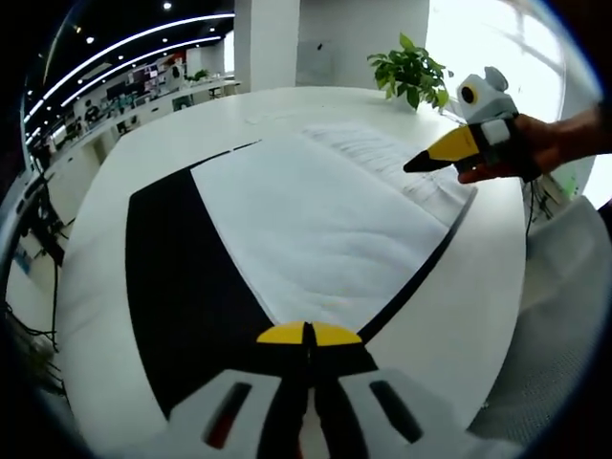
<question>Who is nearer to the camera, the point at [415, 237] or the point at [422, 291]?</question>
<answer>the point at [422, 291]</answer>
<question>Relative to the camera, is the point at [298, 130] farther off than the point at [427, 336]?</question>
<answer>yes</answer>
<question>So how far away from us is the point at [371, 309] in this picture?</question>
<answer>12.9 centimetres</answer>
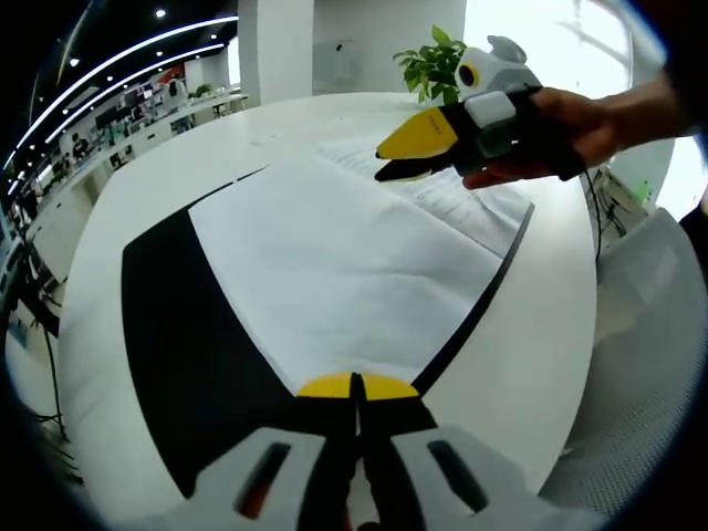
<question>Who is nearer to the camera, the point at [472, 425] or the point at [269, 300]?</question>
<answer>the point at [472, 425]</answer>
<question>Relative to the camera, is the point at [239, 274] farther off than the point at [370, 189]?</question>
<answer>no</answer>
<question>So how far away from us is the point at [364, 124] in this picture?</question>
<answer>47.6 centimetres</answer>
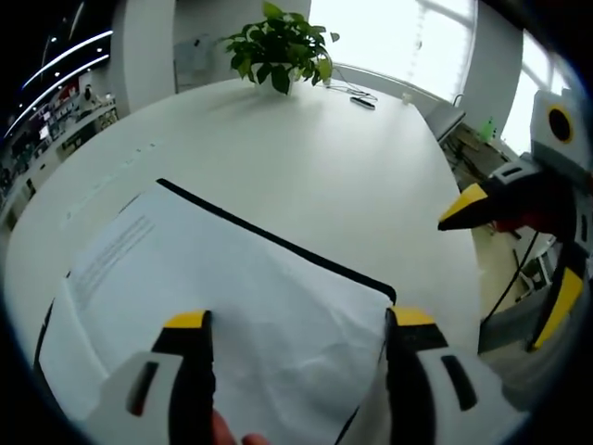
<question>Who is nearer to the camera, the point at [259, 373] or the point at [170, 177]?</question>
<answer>the point at [259, 373]</answer>
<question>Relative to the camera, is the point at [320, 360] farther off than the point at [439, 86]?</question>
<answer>no</answer>
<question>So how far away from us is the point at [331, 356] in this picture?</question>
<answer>10.3 centimetres</answer>
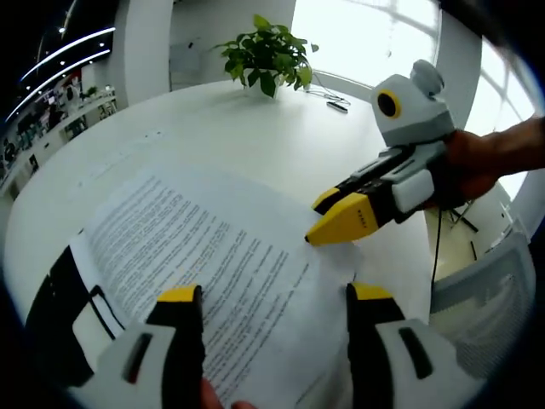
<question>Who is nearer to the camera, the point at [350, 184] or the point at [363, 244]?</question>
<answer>the point at [350, 184]</answer>
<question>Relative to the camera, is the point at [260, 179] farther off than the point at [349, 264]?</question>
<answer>yes</answer>
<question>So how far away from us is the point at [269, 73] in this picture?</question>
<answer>50.0 centimetres</answer>
